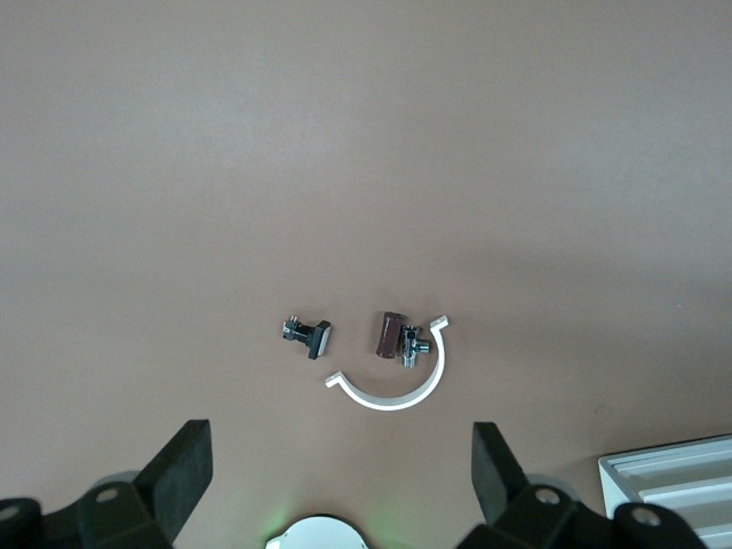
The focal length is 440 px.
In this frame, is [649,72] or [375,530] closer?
[649,72]

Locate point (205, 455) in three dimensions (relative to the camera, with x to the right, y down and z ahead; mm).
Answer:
(-55, 59, 148)

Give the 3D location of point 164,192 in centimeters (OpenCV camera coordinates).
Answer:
(-28.7, -12.1, 61.6)

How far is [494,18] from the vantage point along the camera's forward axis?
21.74 inches

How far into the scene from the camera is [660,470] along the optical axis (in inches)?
24.72

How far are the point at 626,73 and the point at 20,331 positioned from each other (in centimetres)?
93.0

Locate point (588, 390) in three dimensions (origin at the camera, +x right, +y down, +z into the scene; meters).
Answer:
(0.322, 0.164, 0.648)

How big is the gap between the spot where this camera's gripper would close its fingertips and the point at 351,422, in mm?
534

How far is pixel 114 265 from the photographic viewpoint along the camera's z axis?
2.102ft

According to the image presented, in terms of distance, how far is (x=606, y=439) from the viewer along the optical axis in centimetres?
66.3

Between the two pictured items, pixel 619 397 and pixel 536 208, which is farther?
pixel 619 397

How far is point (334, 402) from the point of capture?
0.67 m

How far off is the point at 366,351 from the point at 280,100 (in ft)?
1.21

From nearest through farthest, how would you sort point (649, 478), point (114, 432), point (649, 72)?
1. point (649, 72)
2. point (649, 478)
3. point (114, 432)

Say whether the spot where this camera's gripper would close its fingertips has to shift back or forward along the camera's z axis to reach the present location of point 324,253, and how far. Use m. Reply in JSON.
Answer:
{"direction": "forward", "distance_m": 0.459}

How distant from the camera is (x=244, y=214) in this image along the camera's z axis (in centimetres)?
61.7

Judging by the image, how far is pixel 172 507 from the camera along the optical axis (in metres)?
0.12

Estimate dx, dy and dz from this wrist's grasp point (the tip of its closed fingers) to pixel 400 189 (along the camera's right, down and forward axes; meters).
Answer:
(0.053, -0.184, 0.437)

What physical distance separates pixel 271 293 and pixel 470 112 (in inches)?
14.46

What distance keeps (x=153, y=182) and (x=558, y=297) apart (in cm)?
58.9

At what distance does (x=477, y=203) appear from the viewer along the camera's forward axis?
0.60 metres

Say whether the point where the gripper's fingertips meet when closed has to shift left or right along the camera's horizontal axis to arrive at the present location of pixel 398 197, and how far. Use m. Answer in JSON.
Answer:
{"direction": "right", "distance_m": 0.050}

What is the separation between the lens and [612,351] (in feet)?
2.08

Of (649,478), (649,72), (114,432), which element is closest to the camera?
(649,72)

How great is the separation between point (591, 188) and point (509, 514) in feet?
1.91

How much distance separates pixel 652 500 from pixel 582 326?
0.787ft

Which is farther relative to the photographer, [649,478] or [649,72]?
[649,478]
